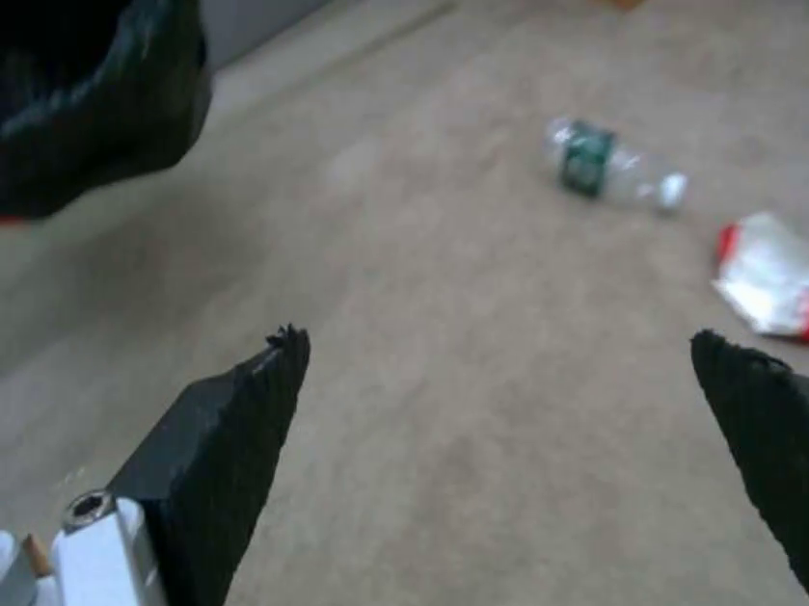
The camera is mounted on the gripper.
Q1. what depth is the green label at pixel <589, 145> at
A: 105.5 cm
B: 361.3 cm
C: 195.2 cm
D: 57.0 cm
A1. D: 57.0 cm

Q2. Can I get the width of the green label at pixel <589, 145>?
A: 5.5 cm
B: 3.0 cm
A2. A: 5.5 cm

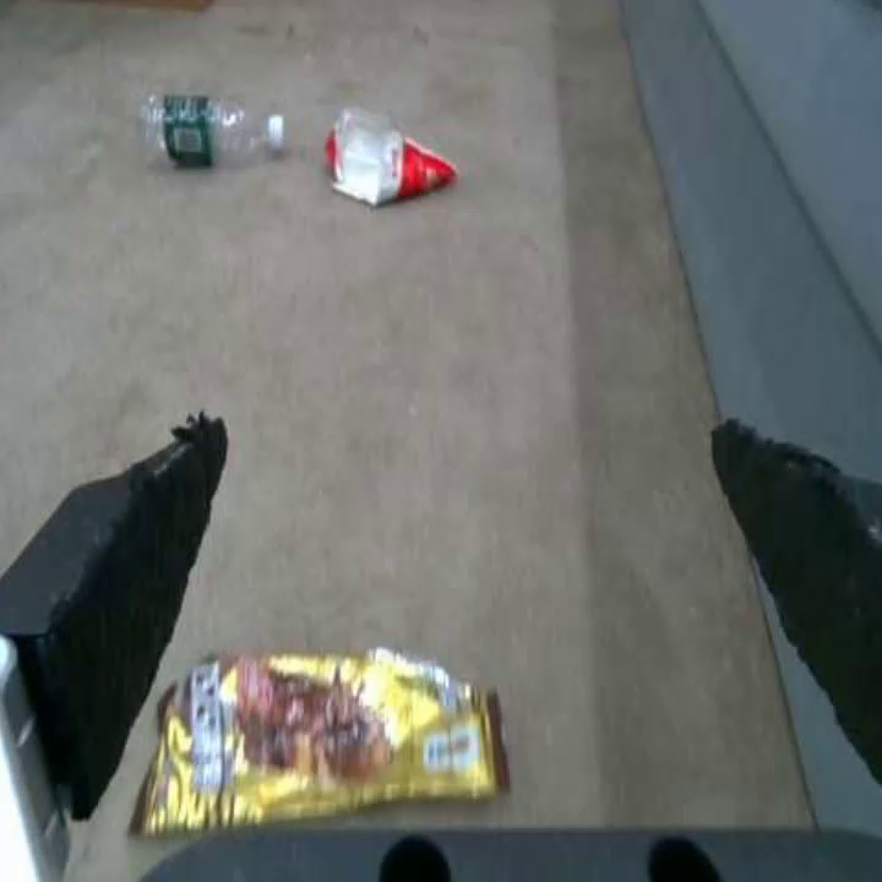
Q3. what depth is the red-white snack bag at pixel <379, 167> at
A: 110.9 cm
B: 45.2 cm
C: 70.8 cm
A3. C: 70.8 cm

